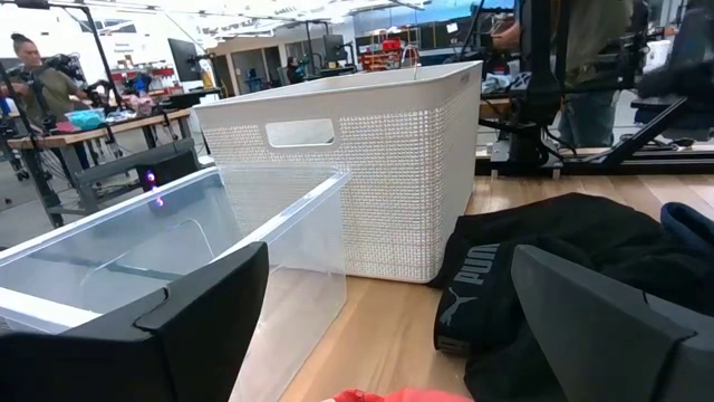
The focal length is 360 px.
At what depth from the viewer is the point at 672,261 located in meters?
0.248

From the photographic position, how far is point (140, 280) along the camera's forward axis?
0.336 metres

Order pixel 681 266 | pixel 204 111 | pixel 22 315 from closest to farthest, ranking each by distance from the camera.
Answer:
pixel 22 315, pixel 681 266, pixel 204 111

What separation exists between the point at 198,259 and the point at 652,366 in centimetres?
41.2

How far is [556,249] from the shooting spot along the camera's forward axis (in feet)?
1.027

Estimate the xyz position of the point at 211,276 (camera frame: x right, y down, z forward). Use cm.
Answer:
(-3.3, 1.6, 8.1)

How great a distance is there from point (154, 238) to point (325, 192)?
7.54 inches

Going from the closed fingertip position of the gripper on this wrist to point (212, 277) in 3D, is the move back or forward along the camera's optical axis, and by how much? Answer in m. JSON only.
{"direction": "back", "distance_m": 0.029}

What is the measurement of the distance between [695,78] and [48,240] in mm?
606

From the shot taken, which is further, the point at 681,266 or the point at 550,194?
the point at 550,194

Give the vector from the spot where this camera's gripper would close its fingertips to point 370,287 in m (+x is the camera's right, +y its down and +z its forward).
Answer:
(0.002, 0.073, 0.289)

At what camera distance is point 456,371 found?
0.935ft

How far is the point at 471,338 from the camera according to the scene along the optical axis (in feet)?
0.872

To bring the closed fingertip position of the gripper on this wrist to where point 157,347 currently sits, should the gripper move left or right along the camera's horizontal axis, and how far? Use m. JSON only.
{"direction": "left", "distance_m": 0.043}

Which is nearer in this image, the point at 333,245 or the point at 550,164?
the point at 333,245

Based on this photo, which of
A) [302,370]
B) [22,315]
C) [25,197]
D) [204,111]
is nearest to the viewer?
[22,315]

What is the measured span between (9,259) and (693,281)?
0.465 m

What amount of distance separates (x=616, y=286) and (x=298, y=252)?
23.1cm

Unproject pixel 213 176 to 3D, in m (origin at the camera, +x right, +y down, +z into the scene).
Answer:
(-0.187, -0.034, 0.461)

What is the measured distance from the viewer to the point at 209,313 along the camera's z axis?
73mm

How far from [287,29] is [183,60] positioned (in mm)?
1372

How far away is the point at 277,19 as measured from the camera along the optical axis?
174.38 inches

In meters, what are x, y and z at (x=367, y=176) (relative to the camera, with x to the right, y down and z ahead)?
(0.008, -0.027, 0.367)

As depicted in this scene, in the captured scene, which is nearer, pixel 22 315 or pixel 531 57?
pixel 22 315

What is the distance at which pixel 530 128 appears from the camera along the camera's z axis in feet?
2.138

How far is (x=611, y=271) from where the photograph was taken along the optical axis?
0.258 m

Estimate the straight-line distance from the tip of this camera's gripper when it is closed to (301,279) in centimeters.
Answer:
19.8
